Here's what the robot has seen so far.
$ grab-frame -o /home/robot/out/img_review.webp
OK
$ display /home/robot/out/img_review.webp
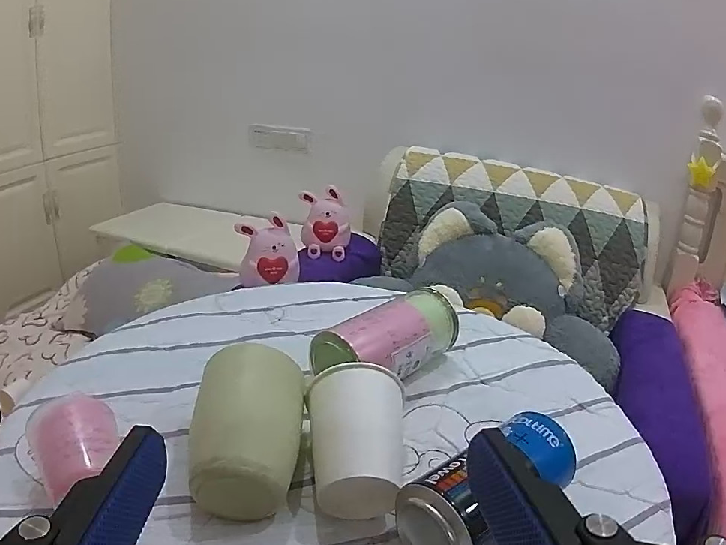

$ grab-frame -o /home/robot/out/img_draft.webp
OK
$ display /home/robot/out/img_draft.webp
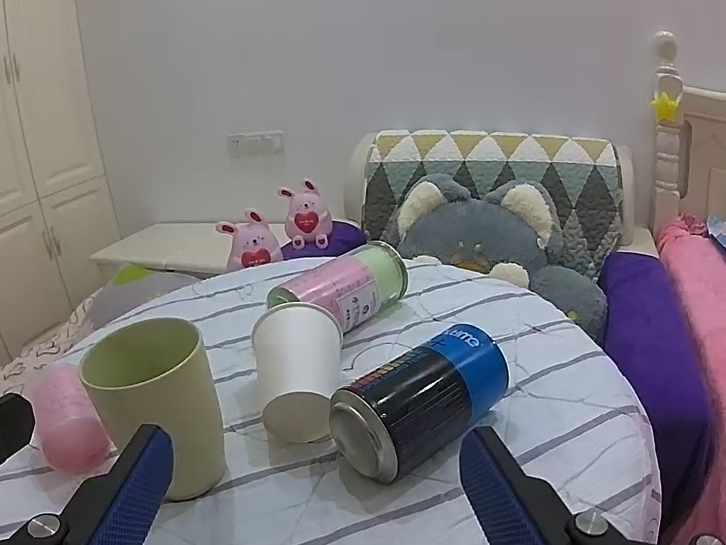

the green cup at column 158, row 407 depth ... 9.1 inches
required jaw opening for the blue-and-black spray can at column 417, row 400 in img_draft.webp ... 2.4 inches
